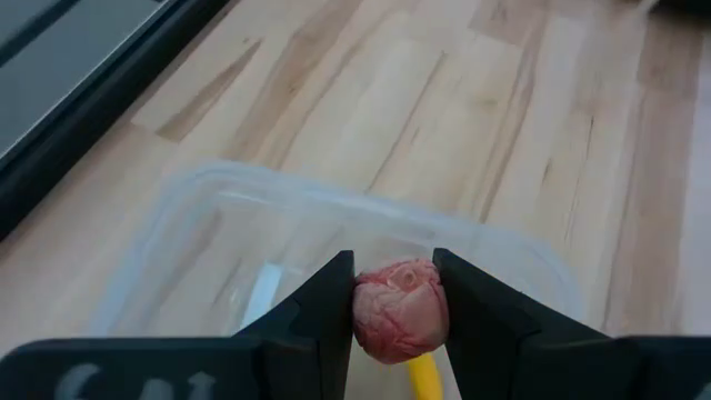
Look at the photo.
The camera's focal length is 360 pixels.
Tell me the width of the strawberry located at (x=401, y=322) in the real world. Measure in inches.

Around 0.9 in

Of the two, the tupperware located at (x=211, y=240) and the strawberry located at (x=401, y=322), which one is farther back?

The tupperware

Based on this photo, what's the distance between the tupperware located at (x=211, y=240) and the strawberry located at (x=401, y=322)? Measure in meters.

Around 0.157 m

